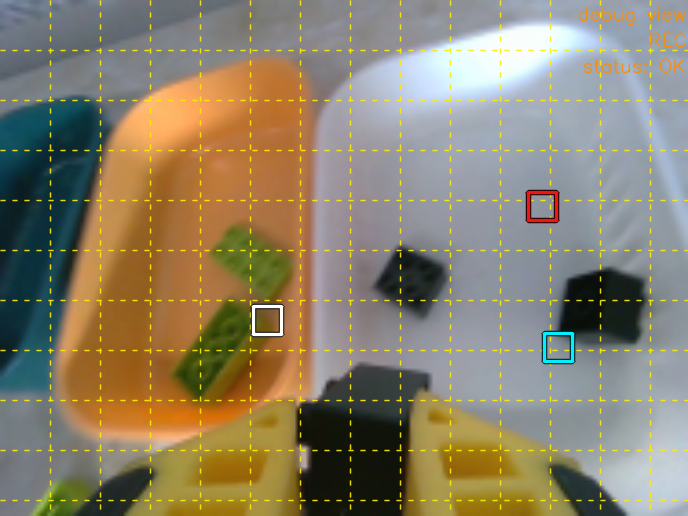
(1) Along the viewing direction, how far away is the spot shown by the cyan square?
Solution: ~22.3 centimetres
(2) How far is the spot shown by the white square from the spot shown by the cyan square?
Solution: ~17.6 centimetres
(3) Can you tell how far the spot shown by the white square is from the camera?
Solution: ~28.4 centimetres
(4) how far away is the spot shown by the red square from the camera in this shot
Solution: ~25.2 centimetres
